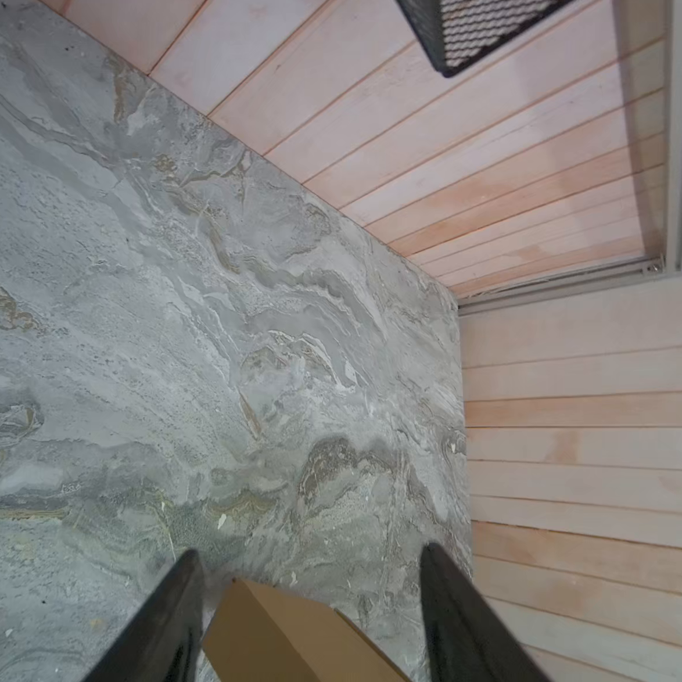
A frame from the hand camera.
The lateral move that lines the hand up with the cardboard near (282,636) is 0.8 in to the left.
The approach-axis offset between the TCP and the cardboard is 3.5 in.
